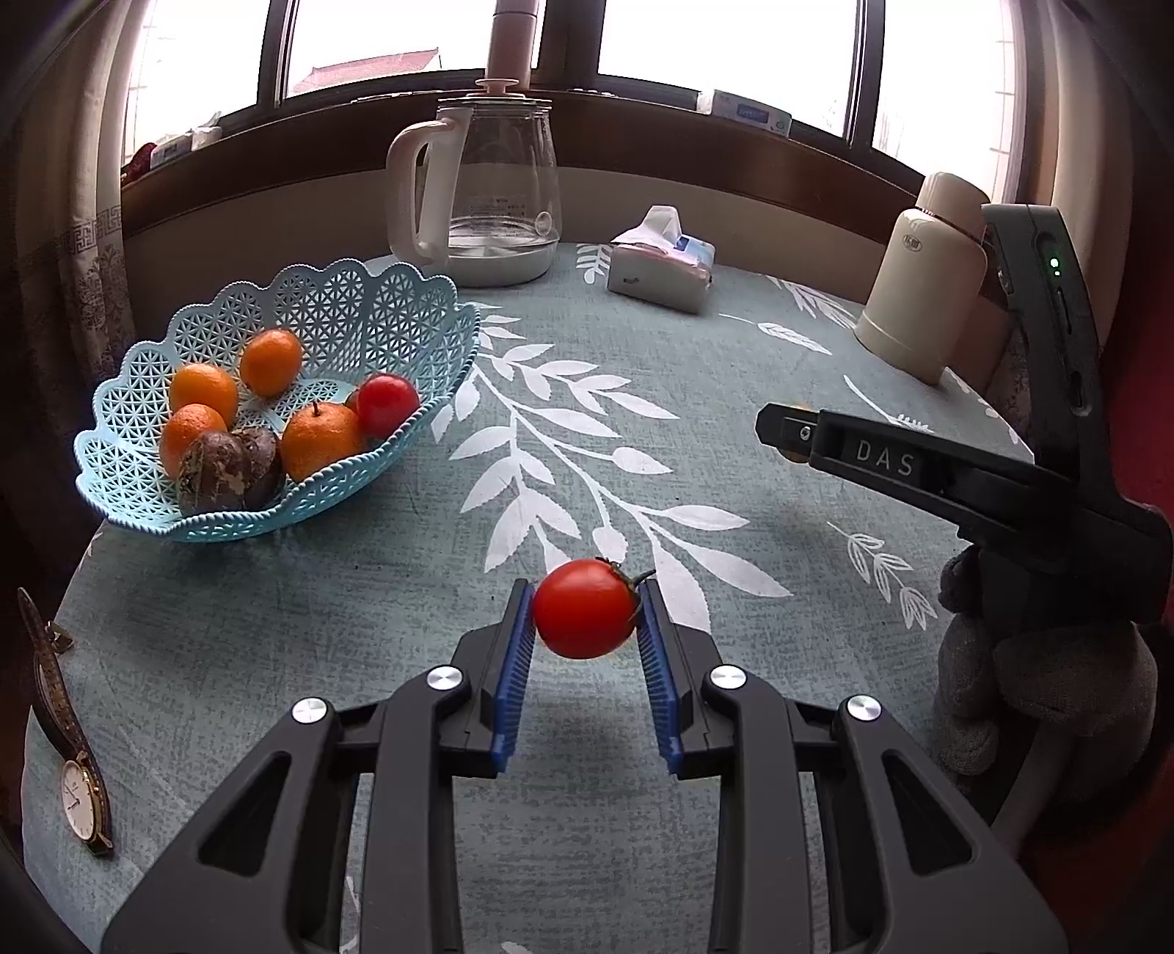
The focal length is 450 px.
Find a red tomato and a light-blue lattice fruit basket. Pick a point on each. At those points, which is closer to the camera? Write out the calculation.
Red tomato: at (585, 607), depth ≈ 10.5 cm
Light-blue lattice fruit basket: at (360, 323), depth ≈ 24.6 cm
Compare the depths: 10.5 < 24.6
Answer: red tomato
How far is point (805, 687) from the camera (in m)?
0.142
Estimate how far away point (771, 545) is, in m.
0.195
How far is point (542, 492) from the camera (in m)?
0.201
